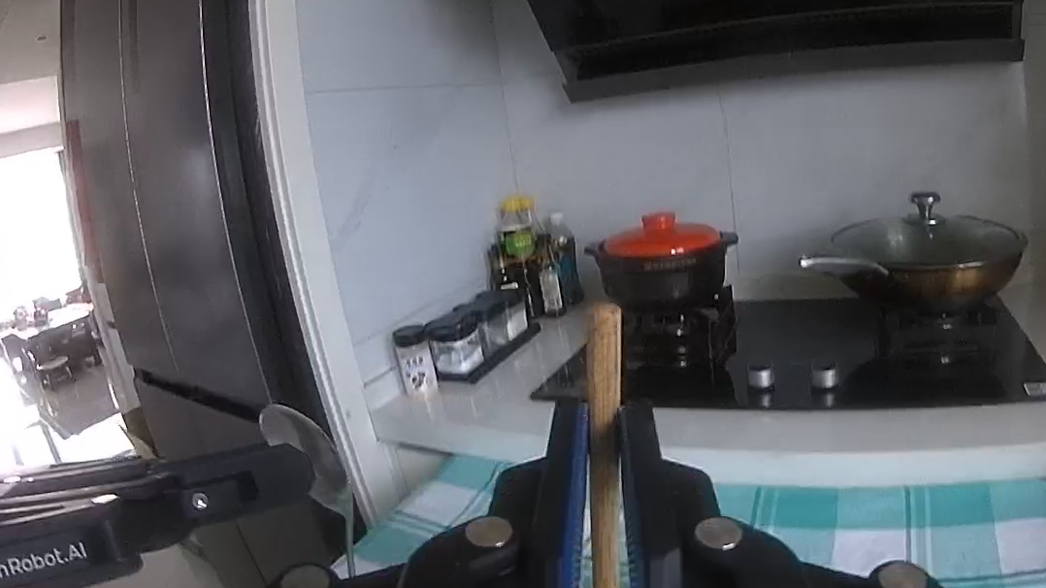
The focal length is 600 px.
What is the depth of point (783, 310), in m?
1.06
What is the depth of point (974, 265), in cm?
67.2
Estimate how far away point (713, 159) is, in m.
1.18
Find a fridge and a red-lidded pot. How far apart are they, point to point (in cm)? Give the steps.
Fridge: pixel (170, 239), depth ≈ 96.1 cm
Red-lidded pot: pixel (670, 265), depth ≈ 89.7 cm
Gap across the image ≈ 95.9 cm
Depth gap = 96.1 − 89.7 = 6.4 cm
Total distance = √(gap across the image² + depth gap²) = √(95.9² + 6.4²) = 96.1 cm
